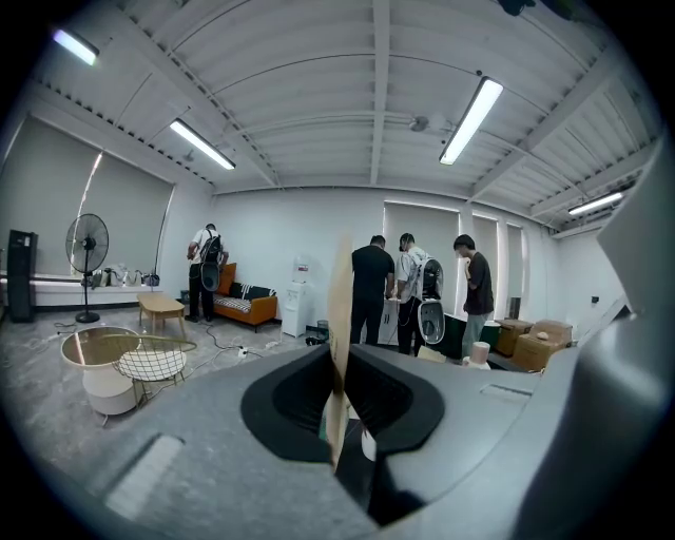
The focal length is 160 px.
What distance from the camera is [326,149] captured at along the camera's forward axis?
2134 millimetres

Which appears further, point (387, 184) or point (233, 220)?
point (233, 220)

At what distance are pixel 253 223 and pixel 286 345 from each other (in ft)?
8.494

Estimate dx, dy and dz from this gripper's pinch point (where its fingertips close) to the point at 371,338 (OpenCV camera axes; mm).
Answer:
(416, 803, 1717)

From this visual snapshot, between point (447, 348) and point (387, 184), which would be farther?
point (387, 184)

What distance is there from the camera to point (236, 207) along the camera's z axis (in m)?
3.281

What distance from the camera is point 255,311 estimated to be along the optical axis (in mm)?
2353

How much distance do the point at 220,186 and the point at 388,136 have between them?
399.9 centimetres

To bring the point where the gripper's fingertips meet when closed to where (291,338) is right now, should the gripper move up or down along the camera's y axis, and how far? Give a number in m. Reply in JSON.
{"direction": "down", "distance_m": 1.044}

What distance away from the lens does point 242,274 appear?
3110mm

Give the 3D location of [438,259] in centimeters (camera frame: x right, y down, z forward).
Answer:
(191.2, -14.9, 271.8)

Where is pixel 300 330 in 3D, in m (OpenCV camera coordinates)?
(-0.604, 1.033, 2.482)

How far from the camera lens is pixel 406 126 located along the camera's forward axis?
1480mm

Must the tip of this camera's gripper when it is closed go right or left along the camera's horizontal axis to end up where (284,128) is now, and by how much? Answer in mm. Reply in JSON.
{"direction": "left", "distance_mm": 727}

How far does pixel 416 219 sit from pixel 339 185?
161.0 cm

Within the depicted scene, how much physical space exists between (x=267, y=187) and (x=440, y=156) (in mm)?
3170

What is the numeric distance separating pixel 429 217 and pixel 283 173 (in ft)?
10.018

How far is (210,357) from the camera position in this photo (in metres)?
1.363

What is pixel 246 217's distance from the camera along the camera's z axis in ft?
10.534

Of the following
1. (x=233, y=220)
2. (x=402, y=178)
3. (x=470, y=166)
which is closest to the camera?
(x=470, y=166)

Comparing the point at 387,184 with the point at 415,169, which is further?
the point at 387,184

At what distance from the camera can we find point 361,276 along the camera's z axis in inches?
71.31

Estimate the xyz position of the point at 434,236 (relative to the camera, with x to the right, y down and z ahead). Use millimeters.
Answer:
(1861, -598, 2759)

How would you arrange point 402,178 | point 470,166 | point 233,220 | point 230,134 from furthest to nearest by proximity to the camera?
point 233,220 > point 402,178 > point 470,166 > point 230,134

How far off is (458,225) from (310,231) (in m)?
2.962

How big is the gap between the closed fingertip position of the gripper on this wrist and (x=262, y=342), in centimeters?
240.0

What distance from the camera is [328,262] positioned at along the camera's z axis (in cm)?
287.8
